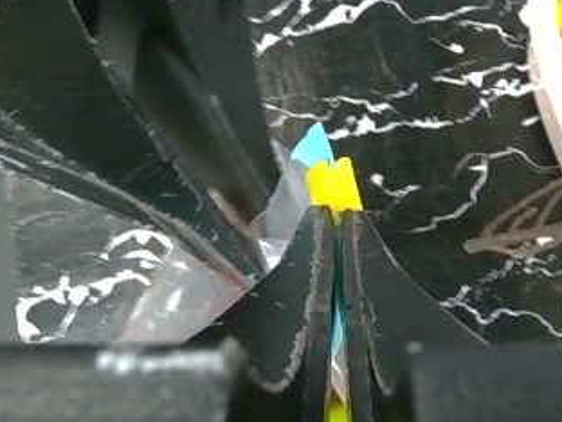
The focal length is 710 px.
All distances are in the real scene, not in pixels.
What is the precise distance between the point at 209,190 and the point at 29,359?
0.134 metres

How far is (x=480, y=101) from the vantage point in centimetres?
39.1

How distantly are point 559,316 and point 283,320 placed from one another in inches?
12.88

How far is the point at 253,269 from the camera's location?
0.573ft

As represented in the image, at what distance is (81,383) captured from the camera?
3.5 centimetres

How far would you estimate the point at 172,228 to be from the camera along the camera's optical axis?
16.6 centimetres

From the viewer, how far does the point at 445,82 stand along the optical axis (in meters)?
0.392

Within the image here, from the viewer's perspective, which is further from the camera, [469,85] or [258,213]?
[469,85]

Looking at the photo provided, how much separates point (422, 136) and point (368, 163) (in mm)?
34

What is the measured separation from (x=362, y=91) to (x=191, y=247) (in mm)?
240

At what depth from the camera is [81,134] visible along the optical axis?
0.126 metres

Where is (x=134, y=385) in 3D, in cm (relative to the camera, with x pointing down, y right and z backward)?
(0.9, -0.8, -3.9)

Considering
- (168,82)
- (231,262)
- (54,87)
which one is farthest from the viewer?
(231,262)

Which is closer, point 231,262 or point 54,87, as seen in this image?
point 54,87

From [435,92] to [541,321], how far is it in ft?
0.453

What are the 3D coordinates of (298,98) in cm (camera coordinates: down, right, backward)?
(-6.3, 1.0, -39.2)

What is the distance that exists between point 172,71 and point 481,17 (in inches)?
11.95

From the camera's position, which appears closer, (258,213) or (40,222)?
(258,213)

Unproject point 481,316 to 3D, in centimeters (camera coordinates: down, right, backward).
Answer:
(5.6, 10.8, -37.9)

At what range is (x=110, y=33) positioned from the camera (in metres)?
0.150

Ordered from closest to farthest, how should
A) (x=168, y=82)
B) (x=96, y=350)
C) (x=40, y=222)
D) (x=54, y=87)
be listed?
(x=96, y=350), (x=54, y=87), (x=168, y=82), (x=40, y=222)

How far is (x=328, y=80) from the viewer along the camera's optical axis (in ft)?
1.289

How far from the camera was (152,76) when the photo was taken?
0.147 meters
